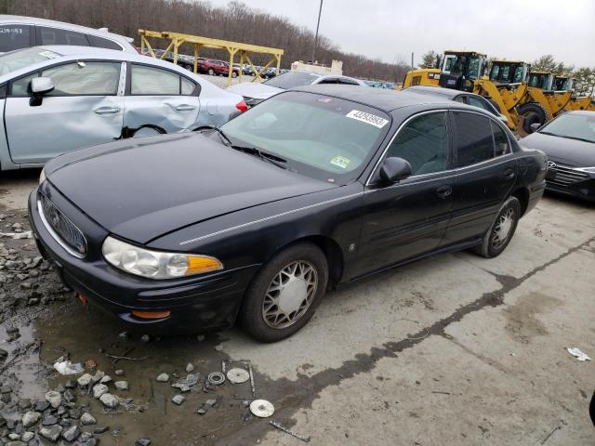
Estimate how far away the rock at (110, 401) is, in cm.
247.0
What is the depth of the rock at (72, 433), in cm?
224.2
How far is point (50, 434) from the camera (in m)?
2.228
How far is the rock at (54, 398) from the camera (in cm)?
242.6
